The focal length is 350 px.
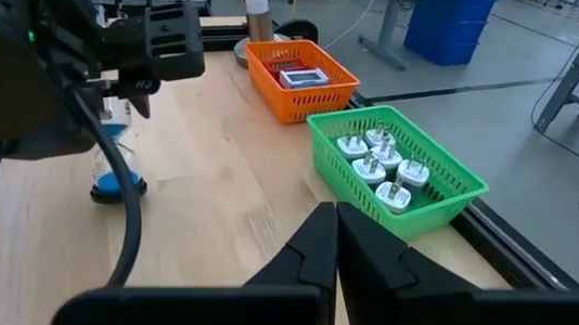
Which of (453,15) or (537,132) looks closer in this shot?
(537,132)

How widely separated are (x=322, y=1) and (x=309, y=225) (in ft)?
15.224

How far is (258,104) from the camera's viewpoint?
0.488 metres

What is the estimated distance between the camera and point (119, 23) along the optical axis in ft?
0.821

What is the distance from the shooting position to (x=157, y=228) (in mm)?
307

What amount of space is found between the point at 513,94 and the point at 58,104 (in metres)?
3.245

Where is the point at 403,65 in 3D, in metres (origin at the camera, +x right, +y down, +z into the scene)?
(0.957, -0.810, 2.882)

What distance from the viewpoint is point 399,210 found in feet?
1.011

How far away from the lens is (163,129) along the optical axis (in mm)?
419

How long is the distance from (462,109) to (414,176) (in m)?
2.405

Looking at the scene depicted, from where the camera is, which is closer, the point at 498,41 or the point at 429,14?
the point at 429,14

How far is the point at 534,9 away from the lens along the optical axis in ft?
15.885

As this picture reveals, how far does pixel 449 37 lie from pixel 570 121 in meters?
1.114

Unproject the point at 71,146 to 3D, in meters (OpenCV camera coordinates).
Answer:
(-0.118, -0.009, 0.192)

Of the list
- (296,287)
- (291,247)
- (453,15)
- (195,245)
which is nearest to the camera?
(296,287)

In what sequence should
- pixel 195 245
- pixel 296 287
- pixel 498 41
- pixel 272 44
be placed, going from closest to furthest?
pixel 296 287 < pixel 195 245 < pixel 272 44 < pixel 498 41

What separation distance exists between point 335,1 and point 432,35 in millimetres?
1715

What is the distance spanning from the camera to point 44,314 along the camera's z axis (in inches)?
9.48

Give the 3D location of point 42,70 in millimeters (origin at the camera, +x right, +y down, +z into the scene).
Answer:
(-91, -34, 131)

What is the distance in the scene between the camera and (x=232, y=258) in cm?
29.1

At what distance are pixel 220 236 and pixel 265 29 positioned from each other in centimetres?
37.6

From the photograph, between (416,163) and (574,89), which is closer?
(416,163)

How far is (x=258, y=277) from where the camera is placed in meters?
0.062
